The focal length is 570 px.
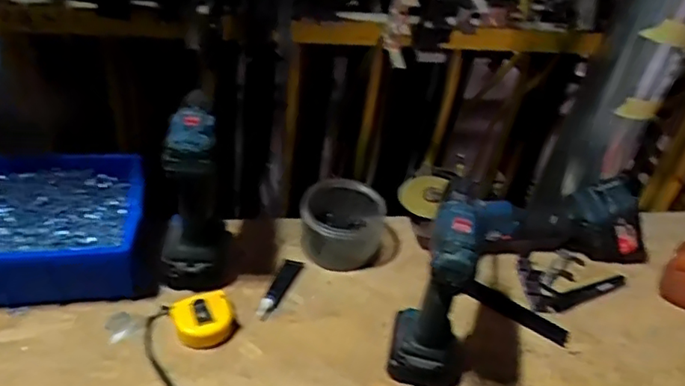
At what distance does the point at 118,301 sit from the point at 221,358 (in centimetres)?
15.1

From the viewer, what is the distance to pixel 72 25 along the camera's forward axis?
2.735ft

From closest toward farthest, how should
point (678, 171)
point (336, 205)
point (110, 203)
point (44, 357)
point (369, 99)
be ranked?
point (44, 357)
point (110, 203)
point (336, 205)
point (369, 99)
point (678, 171)

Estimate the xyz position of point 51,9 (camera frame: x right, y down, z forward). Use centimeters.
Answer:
(-41.2, -26.0, 81.5)

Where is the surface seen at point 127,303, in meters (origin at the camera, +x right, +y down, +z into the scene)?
(-0.261, 0.134, 0.698)

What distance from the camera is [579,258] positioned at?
859mm

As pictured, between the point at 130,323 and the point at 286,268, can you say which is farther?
the point at 286,268

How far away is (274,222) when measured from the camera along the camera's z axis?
2.812 feet

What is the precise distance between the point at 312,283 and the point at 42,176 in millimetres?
394

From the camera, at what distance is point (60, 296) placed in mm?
677

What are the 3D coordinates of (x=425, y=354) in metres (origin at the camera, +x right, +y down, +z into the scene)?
(0.092, 0.179, 0.636)

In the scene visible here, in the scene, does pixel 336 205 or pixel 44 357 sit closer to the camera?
pixel 44 357

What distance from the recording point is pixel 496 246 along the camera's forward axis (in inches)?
33.44

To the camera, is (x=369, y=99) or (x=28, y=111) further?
(x=369, y=99)

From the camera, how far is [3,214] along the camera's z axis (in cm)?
72.0

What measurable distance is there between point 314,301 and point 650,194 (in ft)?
3.075

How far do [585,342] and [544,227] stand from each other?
17.5 cm

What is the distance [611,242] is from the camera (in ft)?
2.762

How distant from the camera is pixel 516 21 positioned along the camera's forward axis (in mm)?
933

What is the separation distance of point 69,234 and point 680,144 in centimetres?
117.3

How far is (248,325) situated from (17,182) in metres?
0.370

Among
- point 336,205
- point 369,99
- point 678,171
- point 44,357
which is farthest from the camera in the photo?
point 678,171

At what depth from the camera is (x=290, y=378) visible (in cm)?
65.4
